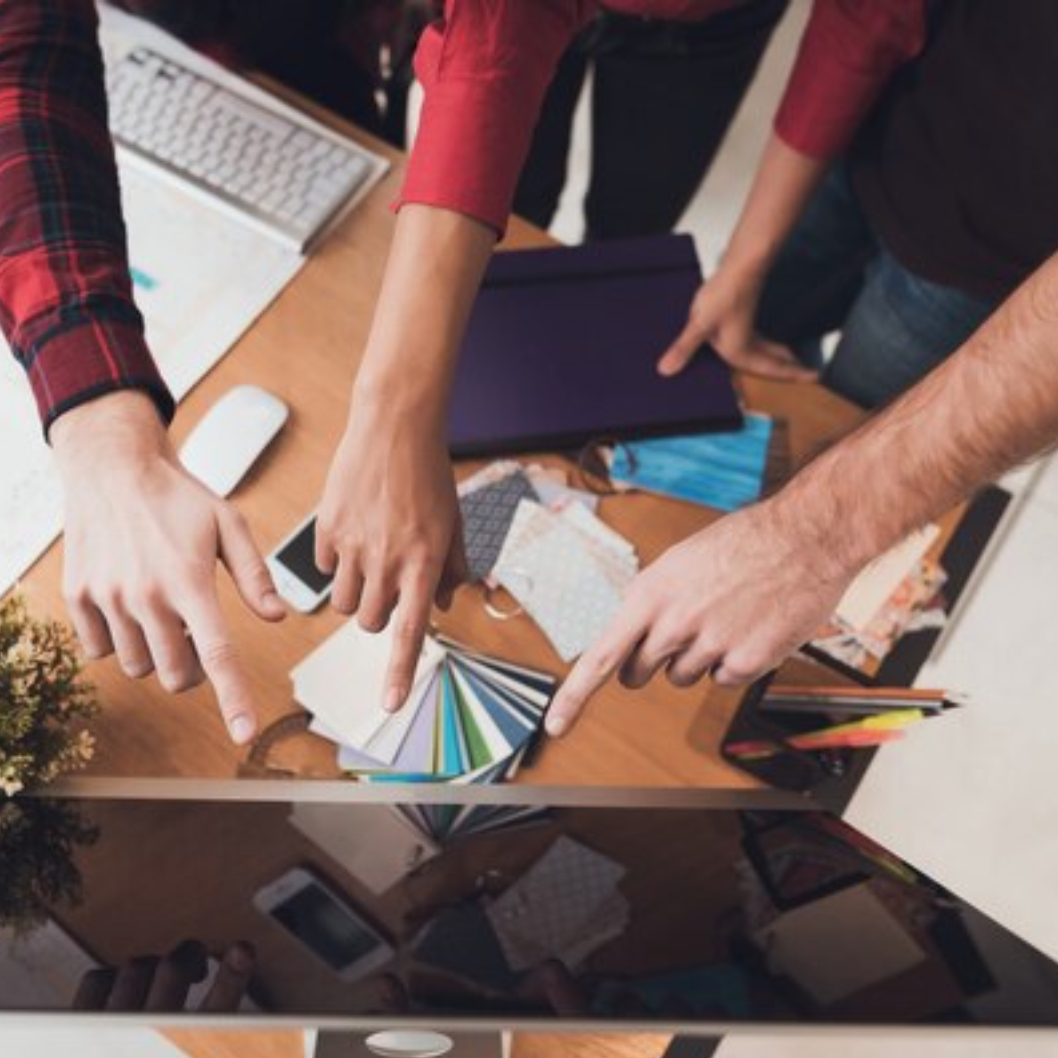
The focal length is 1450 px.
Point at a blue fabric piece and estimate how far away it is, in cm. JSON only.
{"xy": [701, 466], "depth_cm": 105.0}
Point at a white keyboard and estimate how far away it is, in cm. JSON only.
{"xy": [231, 148], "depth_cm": 111.3}
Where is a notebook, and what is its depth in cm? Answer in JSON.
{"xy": [583, 351], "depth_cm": 105.6}
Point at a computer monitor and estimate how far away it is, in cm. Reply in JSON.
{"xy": [418, 920], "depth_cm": 81.0}
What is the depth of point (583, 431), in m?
1.041
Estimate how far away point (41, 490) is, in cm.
103.7
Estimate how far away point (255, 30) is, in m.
1.212
